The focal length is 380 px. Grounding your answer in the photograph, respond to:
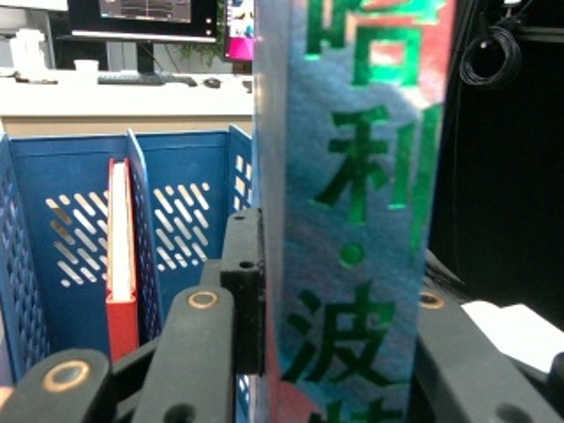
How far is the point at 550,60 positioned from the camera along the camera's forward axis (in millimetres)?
1120

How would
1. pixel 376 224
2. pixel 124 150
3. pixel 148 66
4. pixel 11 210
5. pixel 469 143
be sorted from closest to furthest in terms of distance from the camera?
pixel 376 224 < pixel 11 210 < pixel 124 150 < pixel 469 143 < pixel 148 66

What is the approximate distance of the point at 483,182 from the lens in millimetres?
1349

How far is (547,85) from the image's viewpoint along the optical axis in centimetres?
113.9

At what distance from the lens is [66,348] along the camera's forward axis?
1.128 feet

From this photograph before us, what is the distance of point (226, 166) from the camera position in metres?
0.333

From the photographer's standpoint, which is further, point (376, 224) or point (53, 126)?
point (53, 126)

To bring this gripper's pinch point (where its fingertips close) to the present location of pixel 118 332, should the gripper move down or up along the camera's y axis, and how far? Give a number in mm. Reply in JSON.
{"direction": "down", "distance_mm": 42}

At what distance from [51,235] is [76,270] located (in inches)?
1.54

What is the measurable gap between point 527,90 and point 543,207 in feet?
1.163

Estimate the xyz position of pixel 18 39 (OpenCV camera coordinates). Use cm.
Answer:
(-96.7, -63.1, 133.7)

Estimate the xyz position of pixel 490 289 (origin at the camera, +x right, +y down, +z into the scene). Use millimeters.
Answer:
(753, 284, 1420)

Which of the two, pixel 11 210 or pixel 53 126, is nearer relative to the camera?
pixel 11 210

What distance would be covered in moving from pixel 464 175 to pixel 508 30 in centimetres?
47.1

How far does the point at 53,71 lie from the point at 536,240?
1.901 meters

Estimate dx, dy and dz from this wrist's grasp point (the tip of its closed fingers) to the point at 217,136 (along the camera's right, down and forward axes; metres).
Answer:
(-0.058, -0.071, 0.207)

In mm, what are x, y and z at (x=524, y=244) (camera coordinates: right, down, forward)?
(781, 106, 1274)

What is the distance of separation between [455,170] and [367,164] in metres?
1.521

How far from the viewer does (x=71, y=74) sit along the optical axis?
1535mm

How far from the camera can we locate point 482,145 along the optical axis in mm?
1329

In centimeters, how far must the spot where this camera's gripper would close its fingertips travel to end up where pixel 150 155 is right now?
22.6

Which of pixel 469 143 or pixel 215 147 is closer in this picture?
pixel 215 147

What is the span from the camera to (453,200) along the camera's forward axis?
1462 millimetres

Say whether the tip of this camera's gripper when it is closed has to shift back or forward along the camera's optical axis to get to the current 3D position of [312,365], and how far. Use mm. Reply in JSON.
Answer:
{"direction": "back", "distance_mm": 58}

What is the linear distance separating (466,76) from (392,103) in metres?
1.413

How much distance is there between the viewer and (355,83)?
46 millimetres

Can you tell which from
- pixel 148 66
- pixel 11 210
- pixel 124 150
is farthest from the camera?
pixel 148 66
